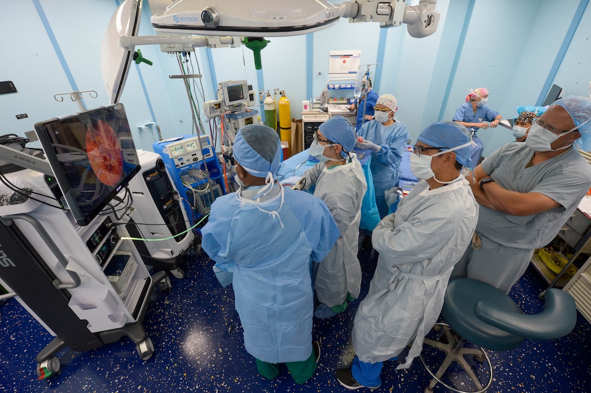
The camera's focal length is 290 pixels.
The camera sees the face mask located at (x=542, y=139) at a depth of 116.4 cm.
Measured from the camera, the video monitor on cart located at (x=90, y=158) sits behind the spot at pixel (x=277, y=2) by 40.2 cm.
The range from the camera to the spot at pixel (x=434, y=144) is 108.1 cm.
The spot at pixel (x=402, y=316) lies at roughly 117.3 cm from the camera.
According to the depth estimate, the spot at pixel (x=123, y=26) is 106.0 cm from the camera.
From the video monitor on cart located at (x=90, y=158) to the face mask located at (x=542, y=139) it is 179.3 cm.
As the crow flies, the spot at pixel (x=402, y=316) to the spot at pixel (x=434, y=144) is 69.1 cm.
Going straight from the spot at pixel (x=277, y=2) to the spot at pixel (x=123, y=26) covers 68.5 cm.
